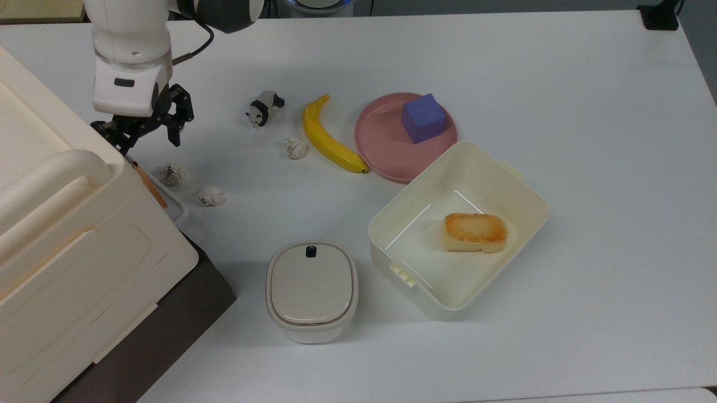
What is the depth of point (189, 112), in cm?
75.8
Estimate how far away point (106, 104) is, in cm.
56.9
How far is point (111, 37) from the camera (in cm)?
54.9
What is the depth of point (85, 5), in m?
0.528
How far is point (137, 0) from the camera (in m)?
0.518
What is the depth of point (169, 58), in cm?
61.5
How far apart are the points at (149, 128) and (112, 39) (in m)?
0.180
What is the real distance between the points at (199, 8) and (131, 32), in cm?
8.8
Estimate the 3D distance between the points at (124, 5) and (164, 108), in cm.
17.4
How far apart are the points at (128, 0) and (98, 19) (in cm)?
4.6
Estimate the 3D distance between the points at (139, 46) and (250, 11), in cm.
13.4
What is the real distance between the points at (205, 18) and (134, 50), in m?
0.094
